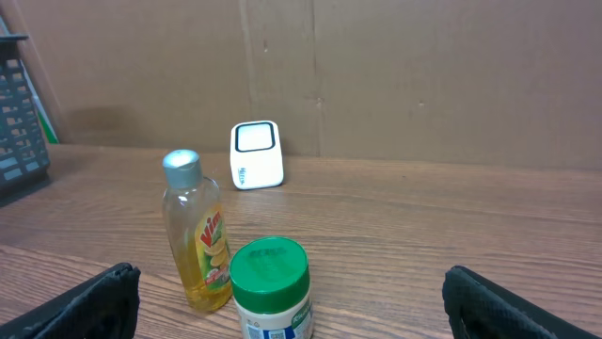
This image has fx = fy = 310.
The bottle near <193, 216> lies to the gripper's left.
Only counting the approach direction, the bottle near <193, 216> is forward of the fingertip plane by 15.7 cm.
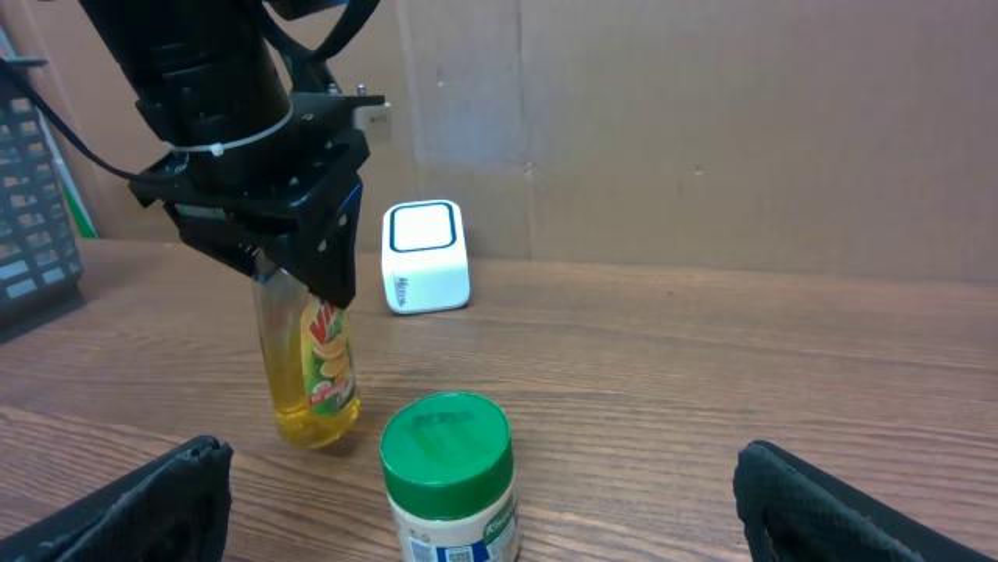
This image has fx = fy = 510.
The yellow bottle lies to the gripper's left.
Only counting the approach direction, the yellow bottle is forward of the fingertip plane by 18.2 cm.
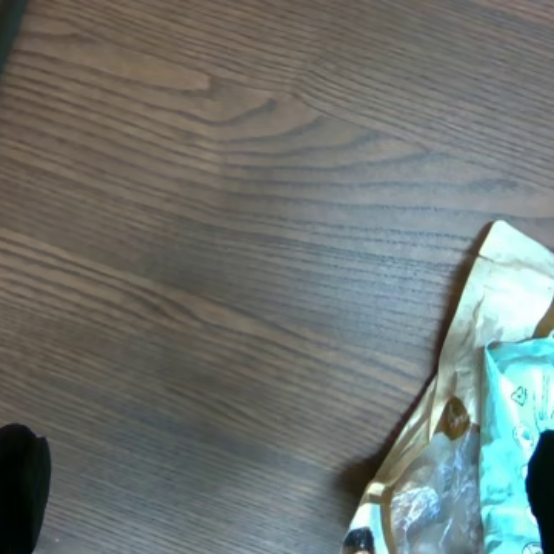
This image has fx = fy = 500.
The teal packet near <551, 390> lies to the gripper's right.
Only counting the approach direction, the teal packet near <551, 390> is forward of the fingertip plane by 11.9 cm.
